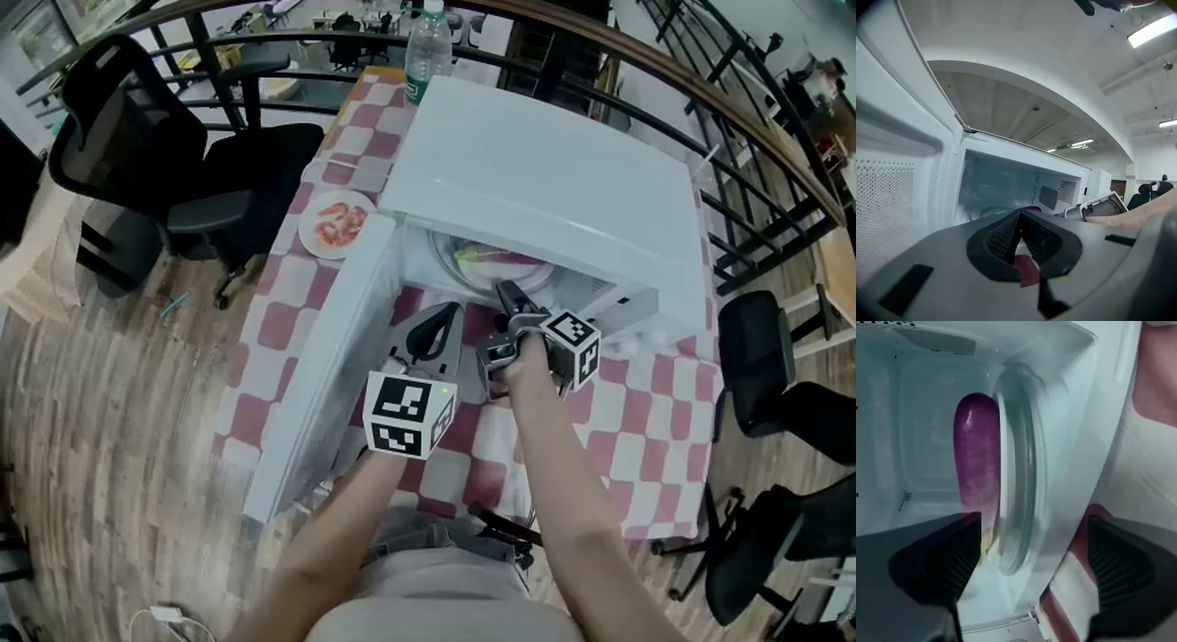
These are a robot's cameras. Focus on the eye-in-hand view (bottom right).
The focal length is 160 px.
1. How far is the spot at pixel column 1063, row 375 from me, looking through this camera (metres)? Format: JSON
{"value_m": 0.074}
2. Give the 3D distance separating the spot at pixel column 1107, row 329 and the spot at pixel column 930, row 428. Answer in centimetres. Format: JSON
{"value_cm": 31.4}
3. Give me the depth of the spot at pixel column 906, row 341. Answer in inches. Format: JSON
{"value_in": 4.5}
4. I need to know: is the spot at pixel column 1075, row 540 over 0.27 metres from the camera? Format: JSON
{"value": false}
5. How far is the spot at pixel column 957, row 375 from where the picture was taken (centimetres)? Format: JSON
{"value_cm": 23.7}
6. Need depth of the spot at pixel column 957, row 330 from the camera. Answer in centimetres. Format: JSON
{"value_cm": 7.4}
